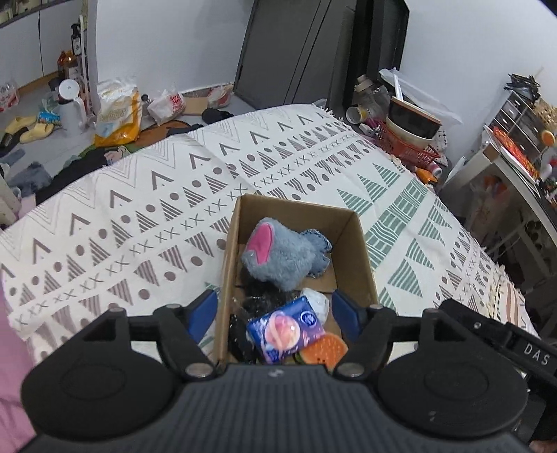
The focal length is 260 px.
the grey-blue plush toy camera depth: 10.8 in
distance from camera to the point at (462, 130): 30.4 in
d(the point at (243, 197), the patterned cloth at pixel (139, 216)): 7.1 in
